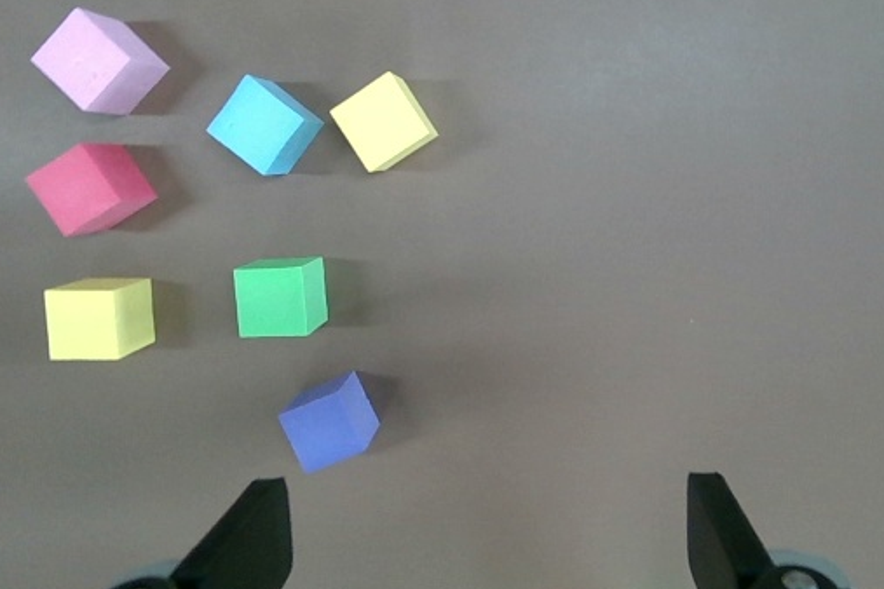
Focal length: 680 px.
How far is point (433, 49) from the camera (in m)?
0.61
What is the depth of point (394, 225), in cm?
63.2
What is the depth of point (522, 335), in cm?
64.5
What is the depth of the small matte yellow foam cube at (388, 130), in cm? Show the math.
Physical span ≈ 6.5 cm
Edges: (361, 88), (405, 156)
Span in the image = √((405 − 361)² + (156 − 88)²) = 81 px
Depth = focal length × physical span / span in the image = 680 × 6.5 / 81 = 54.6 cm
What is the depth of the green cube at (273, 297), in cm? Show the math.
Physical span ≈ 7.6 cm
Edges: (236, 299), (325, 295)
Span in the image = √((325 − 236)² + (299 − 295)²) = 89 px
Depth = focal length × physical span / span in the image = 680 × 7.6 / 89 = 58.1 cm
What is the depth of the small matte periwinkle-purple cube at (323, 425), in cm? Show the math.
Physical span ≈ 7.5 cm
Edges: (290, 440), (370, 405)
Span in the image = √((370 − 290)² + (440 − 405)²) = 87 px
Depth = focal length × physical span / span in the image = 680 × 7.5 / 87 = 58.6 cm
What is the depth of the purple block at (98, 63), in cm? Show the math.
Physical span ≈ 7.8 cm
Edges: (68, 96), (130, 30)
Span in the image = √((130 − 68)² + (96 − 30)²) = 91 px
Depth = focal length × physical span / span in the image = 680 × 7.8 / 91 = 58.3 cm
